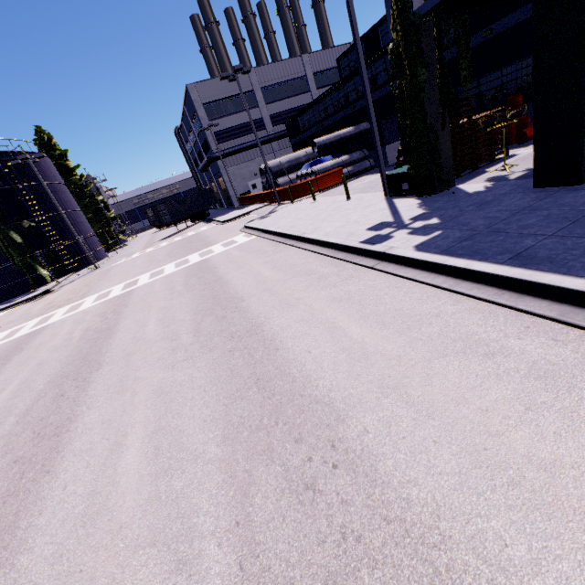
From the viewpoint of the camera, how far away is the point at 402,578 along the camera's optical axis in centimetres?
204

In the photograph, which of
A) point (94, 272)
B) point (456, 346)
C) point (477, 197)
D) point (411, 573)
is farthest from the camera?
point (94, 272)

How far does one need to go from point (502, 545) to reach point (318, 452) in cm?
160

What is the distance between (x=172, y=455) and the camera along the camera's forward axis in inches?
147

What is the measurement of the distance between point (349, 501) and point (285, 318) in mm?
3827

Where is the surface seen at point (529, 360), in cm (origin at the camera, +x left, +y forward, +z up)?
(-265, 327, -76)

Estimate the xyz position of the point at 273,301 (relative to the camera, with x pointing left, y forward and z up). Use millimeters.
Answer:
(459, 7160, -213)

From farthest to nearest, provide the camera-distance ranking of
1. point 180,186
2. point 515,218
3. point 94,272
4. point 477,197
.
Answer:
point 180,186
point 94,272
point 477,197
point 515,218

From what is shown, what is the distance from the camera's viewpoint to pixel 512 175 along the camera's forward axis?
934 centimetres

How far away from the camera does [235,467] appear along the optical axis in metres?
3.28

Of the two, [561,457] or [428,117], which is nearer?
[561,457]

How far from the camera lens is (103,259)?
35.5m

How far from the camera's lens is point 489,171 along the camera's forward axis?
1091 cm

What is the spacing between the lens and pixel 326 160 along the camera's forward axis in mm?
27953

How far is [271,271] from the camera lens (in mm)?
9445

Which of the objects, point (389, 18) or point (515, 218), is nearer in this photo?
point (515, 218)

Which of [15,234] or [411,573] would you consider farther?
[15,234]

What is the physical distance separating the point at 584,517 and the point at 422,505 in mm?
1033

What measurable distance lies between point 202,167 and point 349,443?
47033 millimetres

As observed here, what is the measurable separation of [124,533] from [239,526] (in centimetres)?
130

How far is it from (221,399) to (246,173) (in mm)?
40598

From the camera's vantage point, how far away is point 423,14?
802 centimetres

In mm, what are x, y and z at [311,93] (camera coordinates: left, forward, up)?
(-2617, 40844, 27761)
